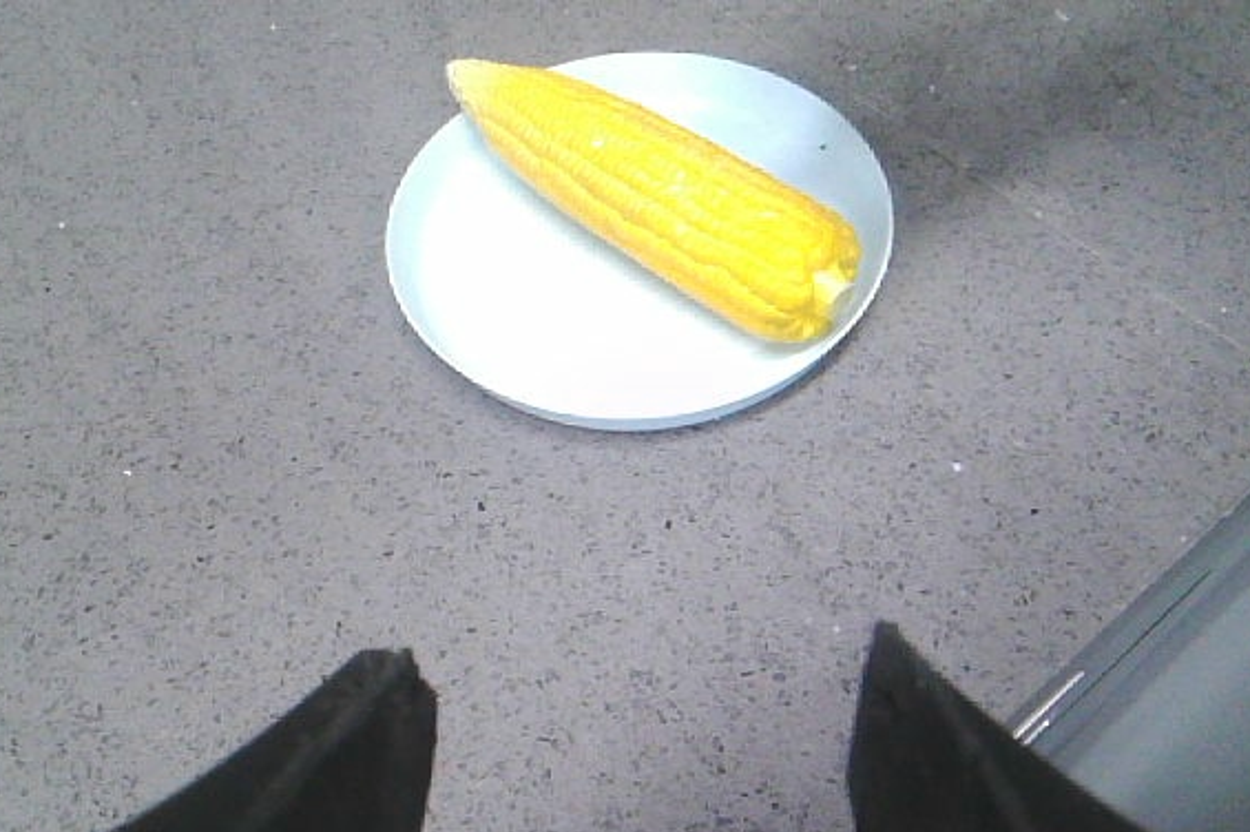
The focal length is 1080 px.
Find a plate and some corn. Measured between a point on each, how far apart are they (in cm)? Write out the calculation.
Plate: pixel (518, 286), depth ≈ 39.9 cm
Corn: pixel (653, 195), depth ≈ 36.2 cm
Difference in the image plane ≈ 5.5 cm
Depth difference = 39.9 - 36.2 = 3.7 cm
Distance = sqrt(difference in the image plane^2 + depth difference^2) = sqrt(5.5^2 + 3.7^2) = 6.6 cm
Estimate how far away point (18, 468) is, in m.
0.37
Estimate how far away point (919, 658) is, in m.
0.11
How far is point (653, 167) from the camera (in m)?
0.36
